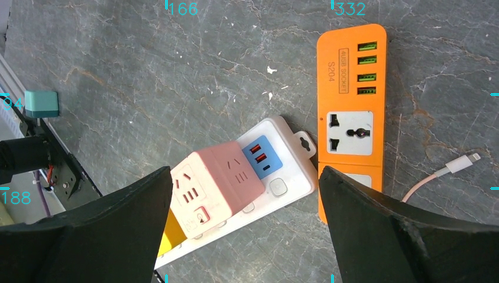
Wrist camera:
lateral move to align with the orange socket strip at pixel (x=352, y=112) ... 8.1 cm to the right
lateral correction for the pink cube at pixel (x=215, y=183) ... left
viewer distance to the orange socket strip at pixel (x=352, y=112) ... 19.4 cm
